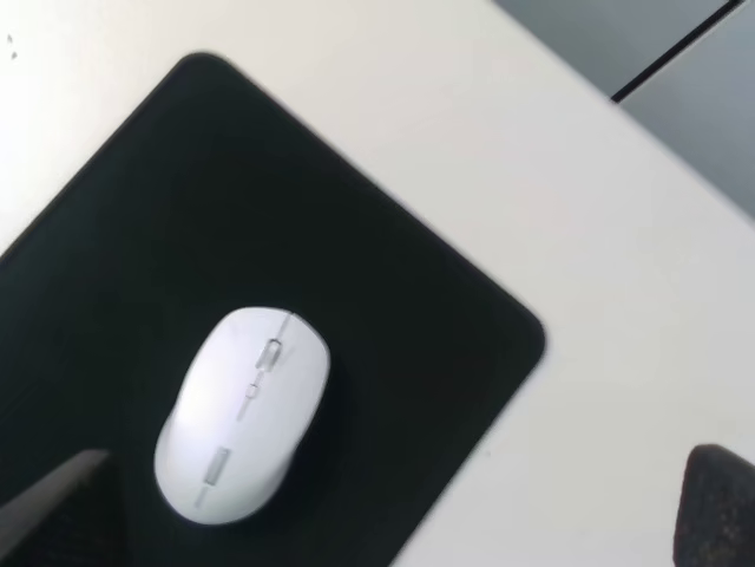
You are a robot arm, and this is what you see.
Input: how much to nudge the hand left or right for the mouse at x=242, y=414
a: right: 2.4 inches b: left: 2.4 inches
Output: b: left: 2.4 inches
Input: How far forward until the jaws are level with the mouse at x=242, y=414?
a: 13.3 inches b: 26.7 inches c: 6.6 inches d: 53.5 inches
Output: c: 6.6 inches
